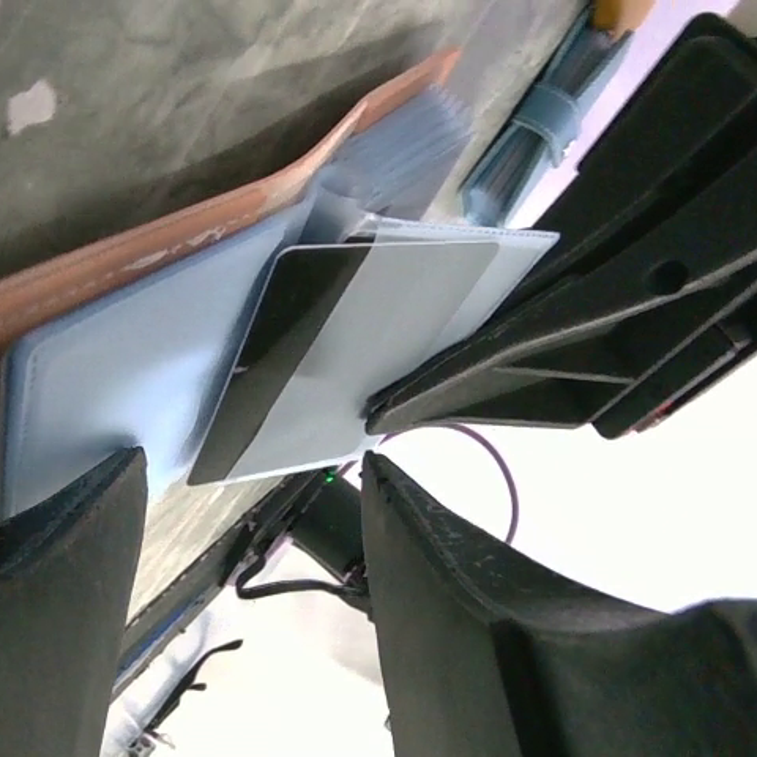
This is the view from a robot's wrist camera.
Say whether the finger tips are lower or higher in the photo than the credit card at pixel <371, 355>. lower
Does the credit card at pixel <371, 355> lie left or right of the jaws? right
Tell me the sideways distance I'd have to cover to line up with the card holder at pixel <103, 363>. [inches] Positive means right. -0.9
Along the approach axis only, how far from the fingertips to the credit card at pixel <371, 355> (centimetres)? 2.9
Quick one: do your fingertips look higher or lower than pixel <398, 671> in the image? higher
